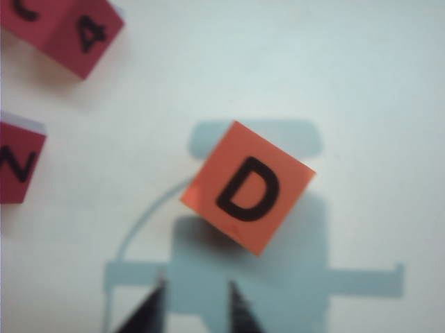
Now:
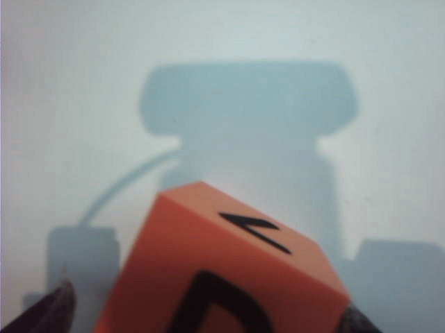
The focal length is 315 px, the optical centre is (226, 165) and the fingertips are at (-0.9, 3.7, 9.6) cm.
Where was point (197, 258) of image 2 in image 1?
[247, 150]
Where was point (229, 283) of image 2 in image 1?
[261, 162]
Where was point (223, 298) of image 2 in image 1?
[257, 169]
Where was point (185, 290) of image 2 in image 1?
[239, 164]
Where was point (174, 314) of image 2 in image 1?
[232, 176]
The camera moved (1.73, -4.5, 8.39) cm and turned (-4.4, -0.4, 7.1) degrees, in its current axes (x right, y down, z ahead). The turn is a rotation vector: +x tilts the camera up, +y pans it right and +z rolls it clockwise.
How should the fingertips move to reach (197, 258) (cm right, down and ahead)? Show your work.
Same point in image 1: (247, 150)
Lens distortion: small
With the camera's turn undone = (247, 150) rotated by (4.4, 0.4, -7.1) degrees = (246, 123)
Parallax in y = 123 − 258 = -135 px
Pixels from centre = 123 − 165 = -42 px
Depth = (focal length × move down − pixels from centre × move ahead) / parallax = (315 × (-4.5) − (-42) × 8.39) / (-135) = (-1417.5 − (-352.38)) / (-135) = -1065.12 / (-135) = 7.9 cm
Right of the camera = (x − centre x) × depth / focal length = (197 − 226) × 7.9 / 315 = -0.7 cm
Down from the camera = (y − centre y) × depth / focal length = (258 − 165) × 7.9 / 315 = 2.3 cm
Offset = (right, down, depth) − fingertips = (-0.7, 2.3, 7.9) − (-0.9, 3.7, 9.6) = (0.2, -1.4, -1.7) cm
Between the fingers? no
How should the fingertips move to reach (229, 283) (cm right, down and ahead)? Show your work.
Same point in image 1: (261, 162)
Lens distortion: small
With the camera's turn undone = (261, 162) rotated by (4.4, 0.4, -7.1) degrees = (261, 133)
Parallax in y = 133 − 283 = -150 px
Pixels from centre = 133 − 165 = -32 px
Depth = (focal length × move down − pixels from centre × move ahead) / parallax = (315 × (-4.5) − (-32) × 8.39) / (-150) = (-1417.5 − (-268.48)) / (-150) = -1149.02 / (-150) = 7.7 cm
Right of the camera = (x − centre x) × depth / focal length = (229 − 226) × 7.7 / 315 = 0.1 cm
Down from the camera = (y − centre y) × depth / focal length = (283 − 165) × 7.7 / 315 = 2.9 cm
Offset = (right, down, depth) − fingertips = (0.1, 2.9, 7.7) − (-0.9, 3.7, 9.6) = (1.0, -0.8, -1.9) cm
Between the fingers? maybe
